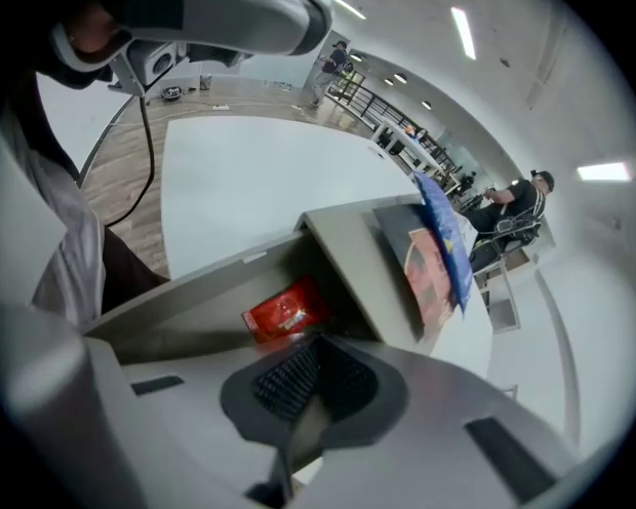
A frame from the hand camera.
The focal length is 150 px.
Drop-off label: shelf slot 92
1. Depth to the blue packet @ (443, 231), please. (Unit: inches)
3.6 inches
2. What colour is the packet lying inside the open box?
The packet inside the box is red.
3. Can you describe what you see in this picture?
A dark gripper points at an open grey box holding a shiny packet, with more packaging beside it on a white table and people in the bright room beyond.
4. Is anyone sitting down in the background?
Yes, on the right.
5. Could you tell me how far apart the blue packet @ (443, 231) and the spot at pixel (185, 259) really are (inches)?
7.7 inches
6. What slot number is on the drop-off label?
The drop-off label says slot 92.
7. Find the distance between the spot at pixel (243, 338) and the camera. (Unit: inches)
3.5 inches
